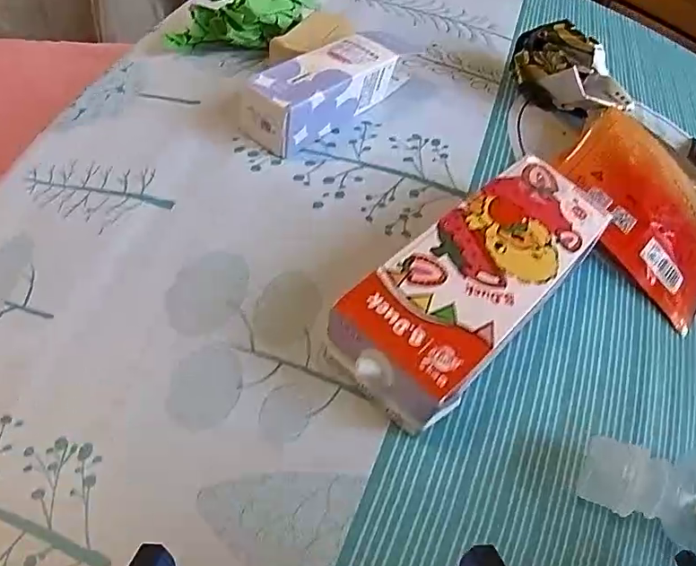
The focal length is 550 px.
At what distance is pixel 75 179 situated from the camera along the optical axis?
0.877ft

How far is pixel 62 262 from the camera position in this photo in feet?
0.770

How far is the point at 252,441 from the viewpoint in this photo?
0.643 ft

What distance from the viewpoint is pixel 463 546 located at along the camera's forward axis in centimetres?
18.2

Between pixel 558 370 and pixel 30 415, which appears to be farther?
pixel 558 370

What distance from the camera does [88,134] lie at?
289mm

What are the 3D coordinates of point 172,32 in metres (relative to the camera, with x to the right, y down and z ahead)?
(-0.111, -0.174, 0.333)

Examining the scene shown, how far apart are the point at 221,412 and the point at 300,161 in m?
0.143

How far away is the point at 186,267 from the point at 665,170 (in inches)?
10.84

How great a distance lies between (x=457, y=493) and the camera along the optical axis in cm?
19.3

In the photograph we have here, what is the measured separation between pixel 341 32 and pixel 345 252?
0.549ft

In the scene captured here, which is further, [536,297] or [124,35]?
[124,35]

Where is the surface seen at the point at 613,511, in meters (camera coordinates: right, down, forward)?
(0.109, 0.085, 0.189)

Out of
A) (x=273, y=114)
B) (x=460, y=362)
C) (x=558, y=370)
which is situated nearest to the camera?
(x=460, y=362)

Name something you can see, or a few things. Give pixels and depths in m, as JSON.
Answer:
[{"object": "crumpled green wrapper", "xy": [244, 10], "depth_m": 0.313}]

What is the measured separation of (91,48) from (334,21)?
15.59 inches

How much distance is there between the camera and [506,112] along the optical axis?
338 millimetres

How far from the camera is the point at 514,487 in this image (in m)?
0.197
